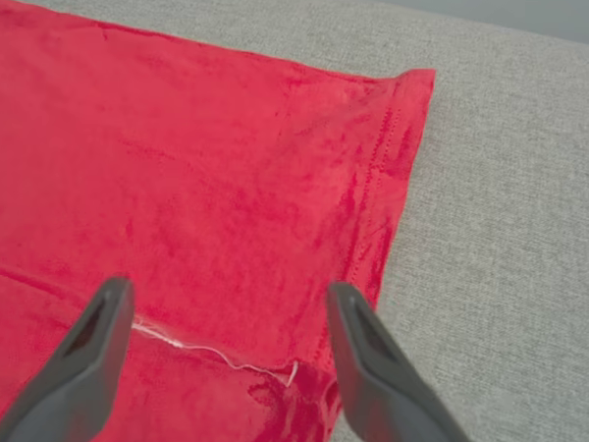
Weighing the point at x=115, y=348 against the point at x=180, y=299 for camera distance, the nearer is the point at x=115, y=348.
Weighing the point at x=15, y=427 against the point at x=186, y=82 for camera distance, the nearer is the point at x=15, y=427.
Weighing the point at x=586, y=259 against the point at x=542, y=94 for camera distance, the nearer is the point at x=586, y=259.
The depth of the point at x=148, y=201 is 0.212 metres.
